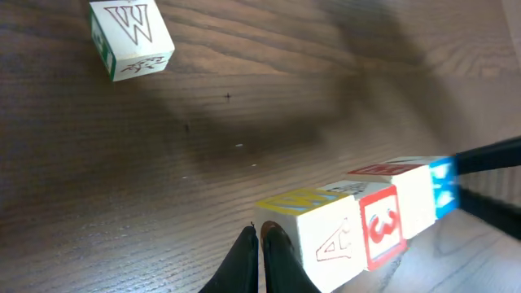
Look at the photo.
### How far must I push the gripper forward so the fingertips line up with the white block near [131, 36]? Reply in plain English.
Approximately 6.8 centimeters.

### In the wrist-mounted camera's picture, how far above or below the tool's aim does the white block near [131, 36] appear? Reply in plain English.
6.4 centimeters up in the tool frame.

### I need to center on the white block near [131, 36]. Shift left or right? Reply in plain English.
Left.

